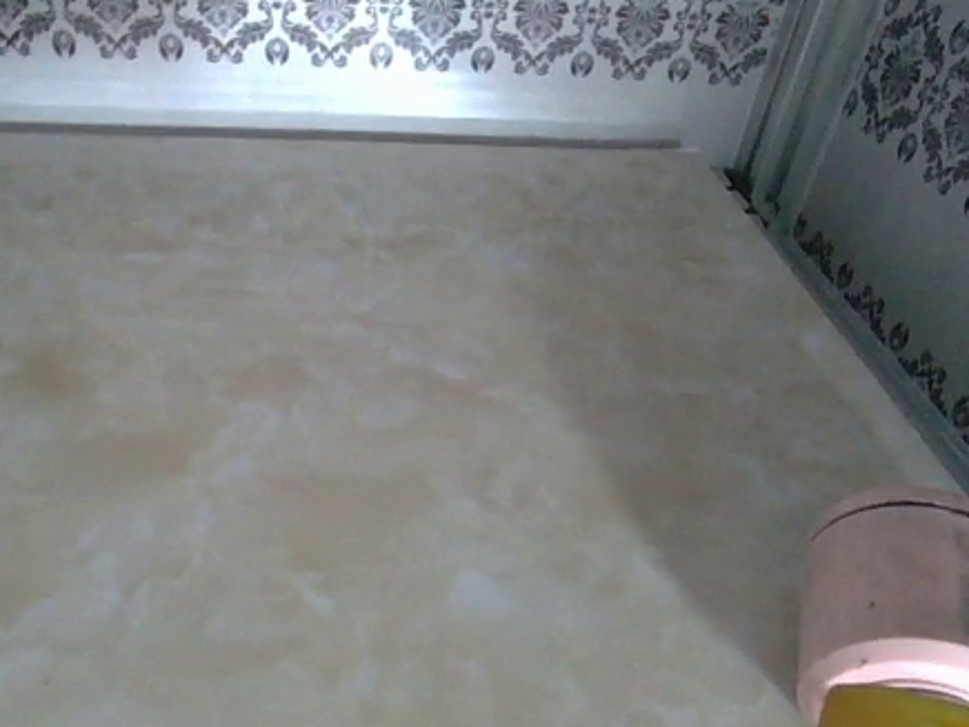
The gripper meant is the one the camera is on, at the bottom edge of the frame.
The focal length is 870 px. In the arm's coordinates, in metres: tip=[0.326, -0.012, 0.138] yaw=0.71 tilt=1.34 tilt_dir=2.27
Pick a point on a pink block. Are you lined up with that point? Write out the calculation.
Pink block: pixel (947, 583)
Going straight down, the gripper lands: below the image
Gap right in the image: about 0.138 m
Gap up in the image: about 0.083 m
Image right, in the arm's axes = (cos(yaw), sin(yaw)) = (cos(0.71), sin(0.71)) = (0.758, 0.652)
Image up, in the arm's axes = (-sin(yaw), cos(yaw)) = (-0.652, 0.758)
Move = gap right * image right + gap up * image up = 0.138 * (0.758, 0.652) + 0.083 * (-0.652, 0.758) = (0.050, 0.153) m
New position = tip + move = (0.326, -0.012) + (0.050, 0.153) = (0.376, 0.141) m
Distance to move = sqrt(0.050^2 + 0.153^2) = 0.161 m
Lined up (within 0.02 m)? 0.161 >= 0.02, so no
